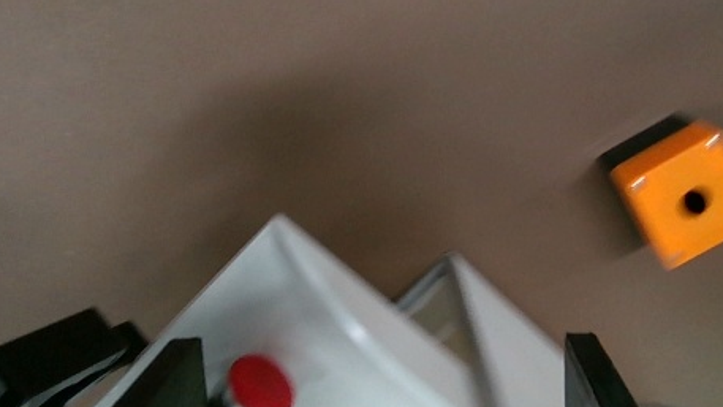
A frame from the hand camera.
What is the lateral distance, with direction, from the gripper tips to the orange box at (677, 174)?
Options: 18.8 centimetres right | 18.8 centimetres left
Answer:
18.8 centimetres right
Would the red cap remain out ahead of the end effector after it moves 7.8 centimetres forward?
Options: No | Yes
Answer:
Yes
How far is the red cap from the tool's pointing line, up or down, in the wrist camera image?
Options: 9.3 centimetres up | 9.3 centimetres down
Answer:
9.3 centimetres down
Lateral offset, tool tip to the red cap?
Options: 7.2 centimetres right | 7.2 centimetres left
Answer:
7.2 centimetres left
How far does the orange box lie from the point of view of this shot?
Options: 11.9 centimetres | 22.4 centimetres | 42.4 centimetres | 6.3 centimetres
Answer:
42.4 centimetres
